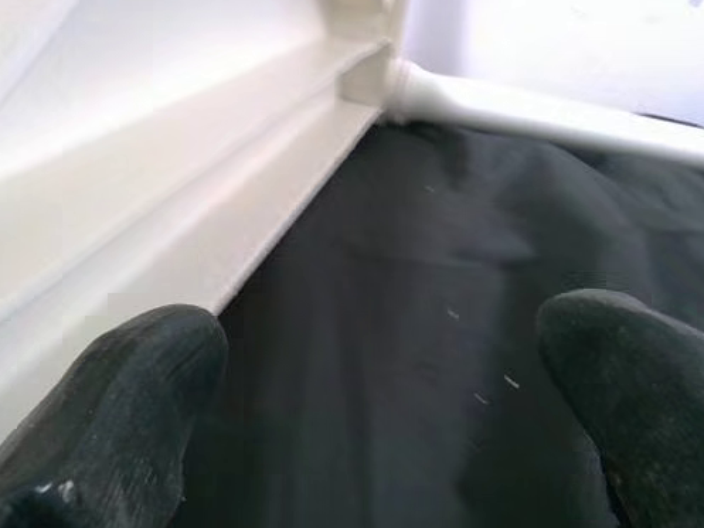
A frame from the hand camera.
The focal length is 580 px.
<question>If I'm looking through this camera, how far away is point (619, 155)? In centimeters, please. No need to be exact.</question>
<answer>39 cm.</answer>
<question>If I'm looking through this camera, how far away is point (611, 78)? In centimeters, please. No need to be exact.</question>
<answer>54 cm.</answer>
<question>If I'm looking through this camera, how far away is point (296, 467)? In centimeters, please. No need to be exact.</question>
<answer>13 cm.</answer>
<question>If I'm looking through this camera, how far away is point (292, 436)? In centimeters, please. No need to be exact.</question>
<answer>14 cm.</answer>
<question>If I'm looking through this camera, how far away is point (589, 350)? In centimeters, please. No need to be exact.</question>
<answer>9 cm.</answer>
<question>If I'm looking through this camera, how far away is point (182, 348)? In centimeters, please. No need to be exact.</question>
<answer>8 cm.</answer>
